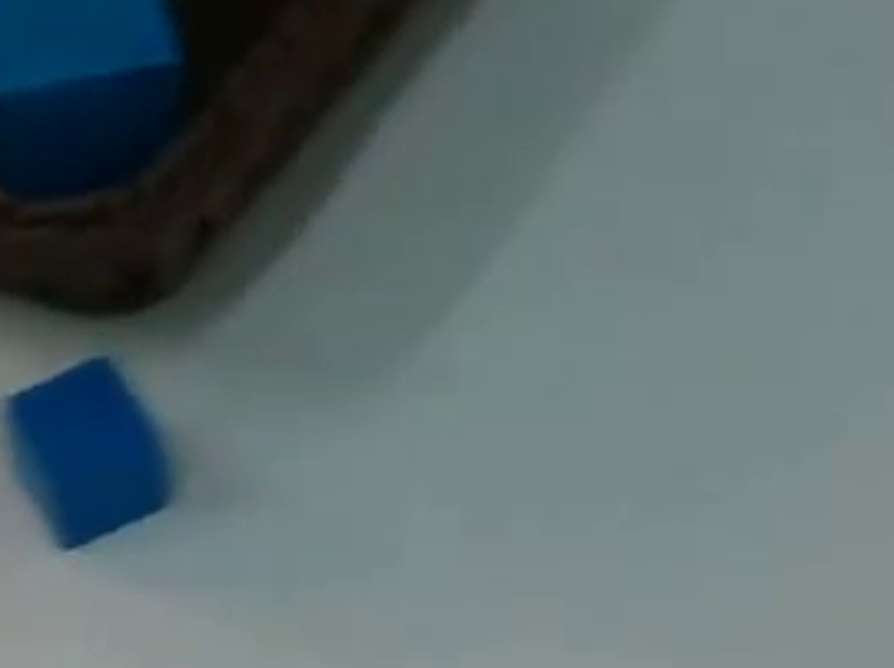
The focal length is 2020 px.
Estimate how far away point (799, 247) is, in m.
0.543
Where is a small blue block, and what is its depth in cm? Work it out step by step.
Position in the image: (94, 466)
Endpoints: (53, 380), (121, 524)
Size in the image = √((121 − 53)² + (524 − 380)²) = 159 px
Physical size ≈ 3.8 cm
Depth = focal length × physical size ÷ size in the image = 2020 × 3.8 ÷ 159 = 48.3 cm
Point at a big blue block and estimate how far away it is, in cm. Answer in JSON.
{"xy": [71, 34], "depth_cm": 50.5}
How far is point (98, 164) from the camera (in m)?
0.517
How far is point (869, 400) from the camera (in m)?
0.507
